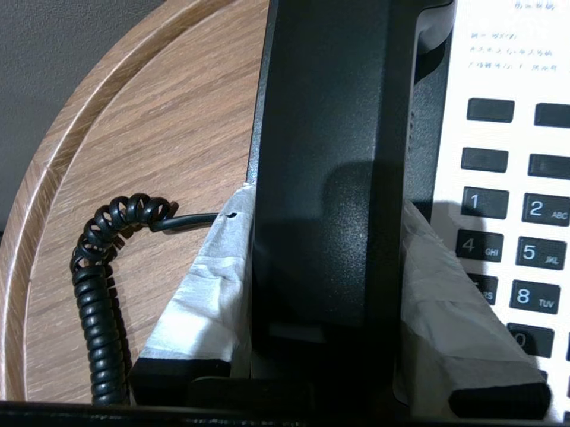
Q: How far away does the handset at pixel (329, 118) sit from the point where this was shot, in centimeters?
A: Somewhere near 9.2 cm.
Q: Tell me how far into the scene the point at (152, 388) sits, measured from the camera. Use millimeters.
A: 61 mm, roughly.
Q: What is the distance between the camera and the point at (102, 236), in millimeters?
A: The depth is 192 mm.
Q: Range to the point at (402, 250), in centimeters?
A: About 9.0 cm.
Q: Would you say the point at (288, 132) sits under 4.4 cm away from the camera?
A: nope
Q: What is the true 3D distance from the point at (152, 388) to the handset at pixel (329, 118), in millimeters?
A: My estimate is 68 mm.
